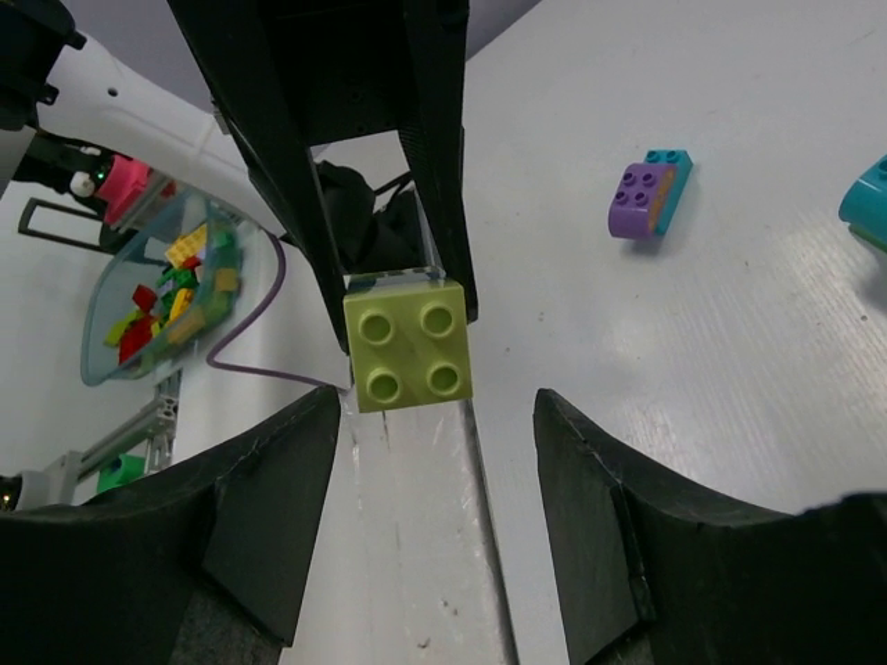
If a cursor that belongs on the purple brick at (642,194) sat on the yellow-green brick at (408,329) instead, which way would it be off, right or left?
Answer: left
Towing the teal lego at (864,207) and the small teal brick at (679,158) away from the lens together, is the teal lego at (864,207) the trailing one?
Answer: yes
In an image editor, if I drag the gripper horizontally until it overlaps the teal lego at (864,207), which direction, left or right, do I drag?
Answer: right
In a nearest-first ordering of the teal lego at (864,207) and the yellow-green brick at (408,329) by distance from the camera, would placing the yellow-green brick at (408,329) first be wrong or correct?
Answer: correct
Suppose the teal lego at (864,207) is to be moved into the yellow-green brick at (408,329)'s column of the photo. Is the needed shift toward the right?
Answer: no
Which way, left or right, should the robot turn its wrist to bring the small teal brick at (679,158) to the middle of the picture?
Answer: right
